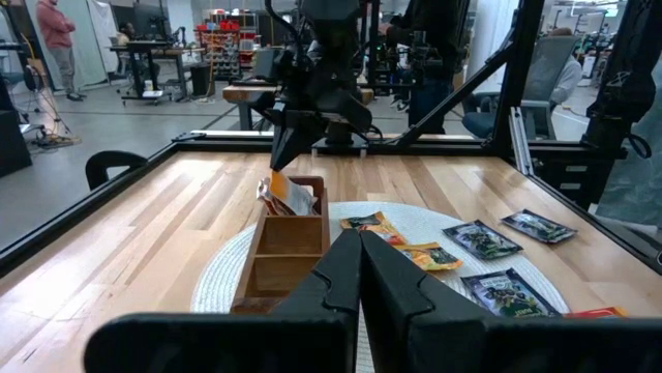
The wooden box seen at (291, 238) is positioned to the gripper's left.
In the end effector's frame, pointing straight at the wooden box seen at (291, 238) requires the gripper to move down.
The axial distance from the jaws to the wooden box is 0.242 metres.
